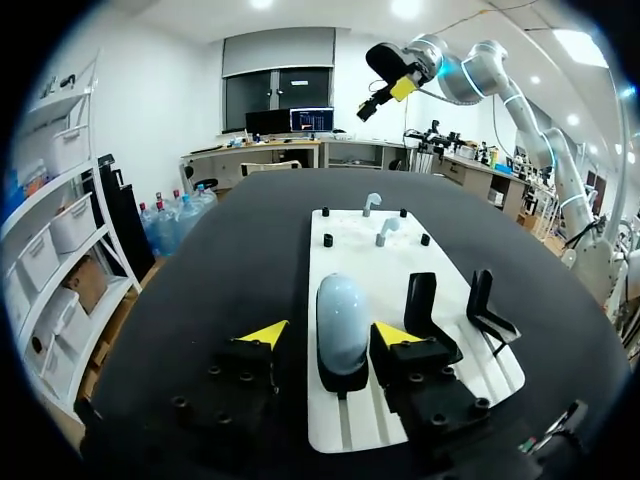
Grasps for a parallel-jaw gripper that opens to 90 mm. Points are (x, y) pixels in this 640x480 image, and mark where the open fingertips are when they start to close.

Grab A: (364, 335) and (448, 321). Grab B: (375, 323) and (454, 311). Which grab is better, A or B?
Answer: B

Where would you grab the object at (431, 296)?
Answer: [[392, 321], [442, 314]]

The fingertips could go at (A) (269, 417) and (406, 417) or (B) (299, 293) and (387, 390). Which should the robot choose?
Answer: B

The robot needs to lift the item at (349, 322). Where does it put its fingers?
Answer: [[296, 343], [385, 339]]

